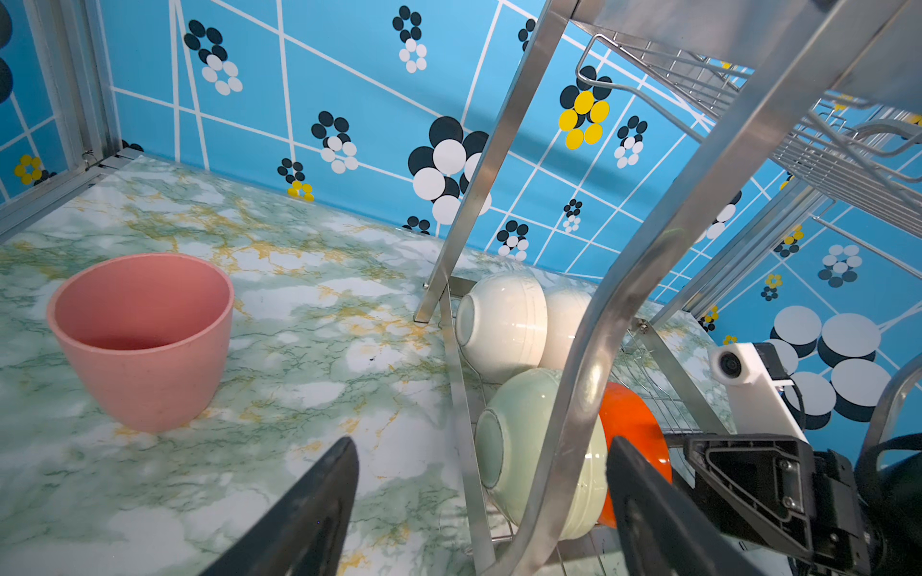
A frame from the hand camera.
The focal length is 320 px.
Horizontal and vertical move so the jaws point at the rack leg located at column 504, row 133, in mm?
Answer: Adjust 26 millimeters to the right and 61 millimeters up.
Quick sanity check: is the cream-white bowl located at column 501, row 318 closer than 300 millimeters to the end effector tips?
Answer: Yes.
Which way, and how far, should the hand shift sideways to be centered on the pink cup, in mm?
Answer: Estimate: 241 millimeters to the left.
If we only count the gripper's forward direction, how far is the pink cup from the fingertips, in mm?
Answer: Looks like 129 millimeters.
